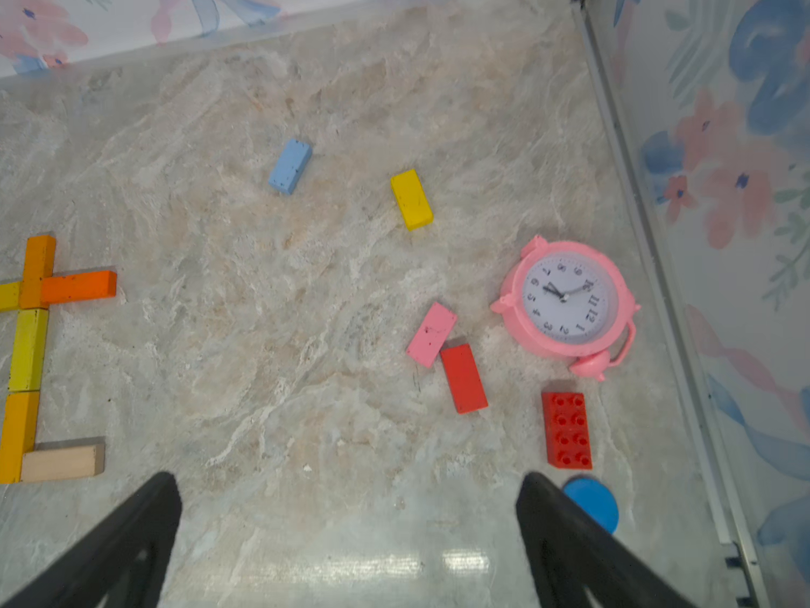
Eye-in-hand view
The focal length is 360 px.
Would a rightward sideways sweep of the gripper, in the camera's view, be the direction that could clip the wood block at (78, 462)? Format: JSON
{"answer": "no"}
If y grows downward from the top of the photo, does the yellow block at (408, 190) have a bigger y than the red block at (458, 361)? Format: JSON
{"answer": "no"}
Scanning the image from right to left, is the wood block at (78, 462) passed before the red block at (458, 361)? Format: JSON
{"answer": "no"}
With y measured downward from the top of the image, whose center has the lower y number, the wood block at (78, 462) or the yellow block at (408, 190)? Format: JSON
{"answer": "the yellow block"}
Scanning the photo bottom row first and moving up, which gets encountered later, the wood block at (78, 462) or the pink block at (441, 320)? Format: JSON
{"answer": "the pink block"}
